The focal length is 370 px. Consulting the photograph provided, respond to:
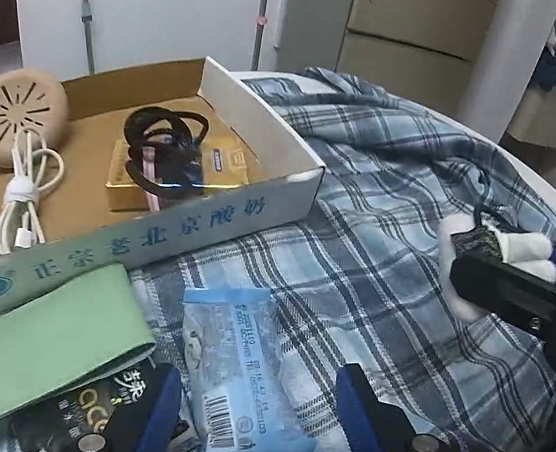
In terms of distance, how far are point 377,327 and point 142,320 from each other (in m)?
0.122

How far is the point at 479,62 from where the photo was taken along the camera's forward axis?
119.2cm

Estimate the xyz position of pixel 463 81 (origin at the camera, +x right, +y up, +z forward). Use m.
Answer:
(0.640, 0.519, 1.113)

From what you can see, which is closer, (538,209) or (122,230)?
(122,230)

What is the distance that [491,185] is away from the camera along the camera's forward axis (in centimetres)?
30.8

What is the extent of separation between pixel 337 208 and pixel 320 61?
3.200 feet

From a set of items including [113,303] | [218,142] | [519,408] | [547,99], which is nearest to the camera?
[113,303]

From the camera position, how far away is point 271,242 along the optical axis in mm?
215

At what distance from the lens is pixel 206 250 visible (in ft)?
0.663

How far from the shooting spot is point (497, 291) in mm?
113

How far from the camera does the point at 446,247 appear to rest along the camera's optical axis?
0.138m

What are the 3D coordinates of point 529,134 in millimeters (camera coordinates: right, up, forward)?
(1261, 501, 1525)

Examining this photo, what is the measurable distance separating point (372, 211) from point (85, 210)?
193mm

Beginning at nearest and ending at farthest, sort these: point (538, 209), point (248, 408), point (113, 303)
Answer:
point (248, 408) → point (113, 303) → point (538, 209)

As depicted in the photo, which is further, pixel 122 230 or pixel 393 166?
pixel 393 166

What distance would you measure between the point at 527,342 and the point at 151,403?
22.8cm

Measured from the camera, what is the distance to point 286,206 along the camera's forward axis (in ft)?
0.706

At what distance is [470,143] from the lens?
0.292 m

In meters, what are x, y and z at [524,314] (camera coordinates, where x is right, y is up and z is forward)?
(0.081, -0.026, 0.100)

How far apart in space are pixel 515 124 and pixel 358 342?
181.5 cm

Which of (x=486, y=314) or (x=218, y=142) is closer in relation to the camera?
(x=486, y=314)

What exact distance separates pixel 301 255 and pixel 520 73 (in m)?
1.602

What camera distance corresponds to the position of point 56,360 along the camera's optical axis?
0.117 meters
